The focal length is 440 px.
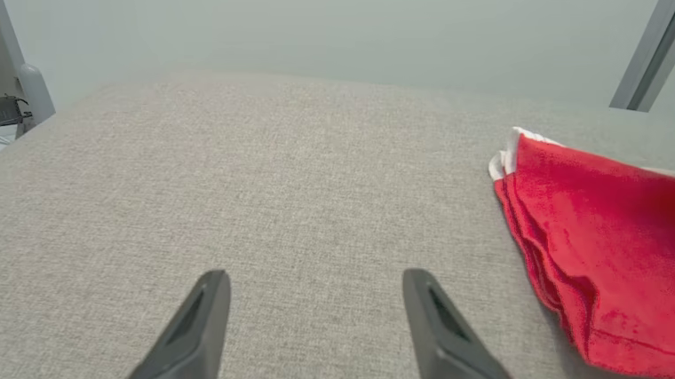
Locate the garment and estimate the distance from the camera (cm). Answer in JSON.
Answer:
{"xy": [646, 267], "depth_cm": 19.5}

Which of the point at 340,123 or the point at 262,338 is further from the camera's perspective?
the point at 340,123

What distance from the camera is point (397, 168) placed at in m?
0.275

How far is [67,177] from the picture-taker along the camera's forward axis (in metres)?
0.263

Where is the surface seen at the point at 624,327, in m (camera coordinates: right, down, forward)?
(0.108, 0.052, 0.164)

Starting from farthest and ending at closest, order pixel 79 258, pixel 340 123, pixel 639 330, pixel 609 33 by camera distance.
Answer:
pixel 609 33 → pixel 340 123 → pixel 79 258 → pixel 639 330

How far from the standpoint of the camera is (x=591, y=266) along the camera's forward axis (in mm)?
192

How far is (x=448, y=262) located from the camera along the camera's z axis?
0.685 feet

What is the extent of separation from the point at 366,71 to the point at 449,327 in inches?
23.14

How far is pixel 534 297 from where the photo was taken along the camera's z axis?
19.4 cm

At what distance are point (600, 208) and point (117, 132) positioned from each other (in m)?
0.309

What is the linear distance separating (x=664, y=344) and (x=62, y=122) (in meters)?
0.386

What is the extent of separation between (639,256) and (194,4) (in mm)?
597

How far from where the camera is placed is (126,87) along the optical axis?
0.388m

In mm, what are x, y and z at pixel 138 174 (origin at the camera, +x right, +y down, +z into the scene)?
(-123, -9, 266)

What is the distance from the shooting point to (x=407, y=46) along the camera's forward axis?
2.000 ft

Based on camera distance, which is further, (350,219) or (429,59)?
(429,59)

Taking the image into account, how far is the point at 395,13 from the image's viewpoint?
586 mm
